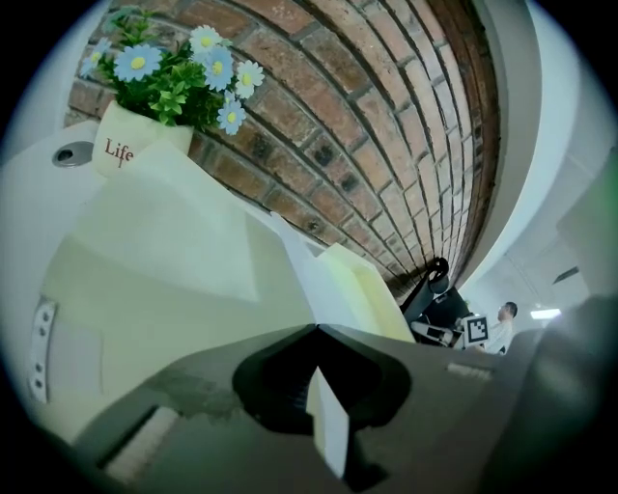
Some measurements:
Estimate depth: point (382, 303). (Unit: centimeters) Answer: 36cm.
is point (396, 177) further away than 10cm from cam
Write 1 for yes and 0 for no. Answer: 1
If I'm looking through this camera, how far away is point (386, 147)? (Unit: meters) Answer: 0.23m.
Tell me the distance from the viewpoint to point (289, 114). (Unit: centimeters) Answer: 16cm.
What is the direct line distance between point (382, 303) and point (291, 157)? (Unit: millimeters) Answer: 400mm.
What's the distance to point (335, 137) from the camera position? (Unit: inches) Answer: 8in.
